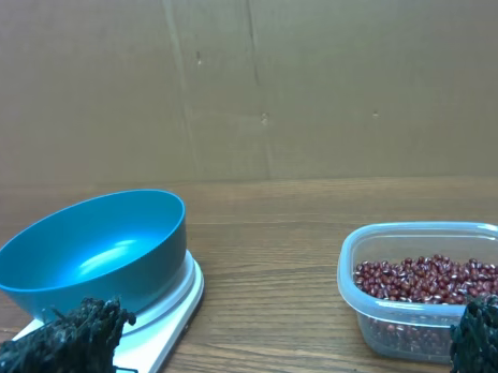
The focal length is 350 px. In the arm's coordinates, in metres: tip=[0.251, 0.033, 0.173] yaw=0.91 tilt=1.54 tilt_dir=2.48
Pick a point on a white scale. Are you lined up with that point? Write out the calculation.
White scale: pixel (166, 321)
Going straight down, the gripper lands: below the image
Error right in the image ≈ -0.134 m
Error up in the image ≈ 0.166 m
Image right, in the arm's axes = (cos(yaw), sin(yaw)) = (cos(0.91), sin(0.91)) = (0.614, 0.790)
Image up, in the arm's axes = (-sin(yaw), cos(yaw)) = (-0.790, 0.614)
Move = error right · image right + error up · image up = -0.134 · (0.614, 0.790) + 0.166 · (-0.790, 0.614) = (-0.213, -0.004) m
Goal = tip + move = (0.251, 0.033) + (-0.213, -0.004) = (0.038, 0.029) m
Length of the move = √((-0.213)² + (-0.004)²) = 0.213 m
Lined up (within 0.02 m)? 0.213 ≥ 0.02, so no
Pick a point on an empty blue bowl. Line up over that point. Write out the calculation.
Empty blue bowl: pixel (92, 255)
Going straight down, the gripper lands: below the image
Error right in the image ≈ -0.241 m
Error up in the image ≈ 0.247 m
Image right, in the arm's axes = (cos(yaw), sin(yaw)) = (cos(0.91), sin(0.91)) = (0.614, 0.790)
Image up, in the arm's axes = (-sin(yaw), cos(yaw)) = (-0.790, 0.614)
Move = error right · image right + error up · image up = -0.241 · (0.614, 0.790) + 0.247 · (-0.790, 0.614) = (-0.343, -0.039) m
Goal = tip + move = (0.251, 0.033) + (-0.343, -0.039) = (-0.092, -0.006) m
Length of the move = √((-0.343)² + (-0.039)²) = 0.345 m
Lined up to begin with (within 0.02 m)? 0.345 ≥ 0.02, so no
